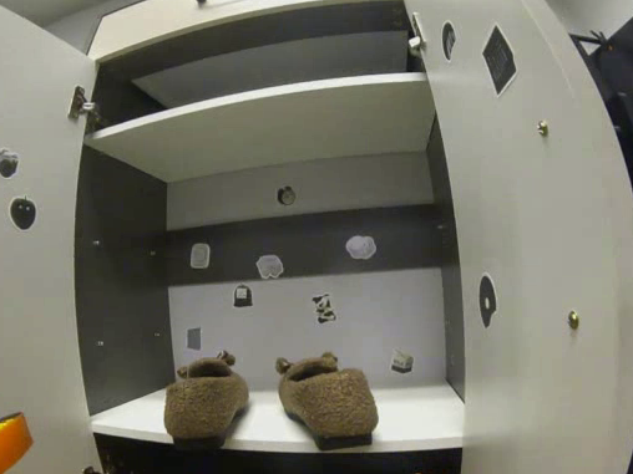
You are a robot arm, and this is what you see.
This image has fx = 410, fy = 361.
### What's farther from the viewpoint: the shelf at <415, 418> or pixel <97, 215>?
Pixel <97, 215>

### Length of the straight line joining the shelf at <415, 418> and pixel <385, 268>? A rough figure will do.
~0.32 m

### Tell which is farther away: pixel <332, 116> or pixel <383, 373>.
Pixel <383, 373>

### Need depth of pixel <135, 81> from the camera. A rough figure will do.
~0.60 m

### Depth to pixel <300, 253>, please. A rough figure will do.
~0.70 m

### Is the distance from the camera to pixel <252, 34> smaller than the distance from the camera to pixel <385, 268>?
Yes

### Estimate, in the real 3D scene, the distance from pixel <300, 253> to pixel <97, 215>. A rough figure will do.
~0.35 m

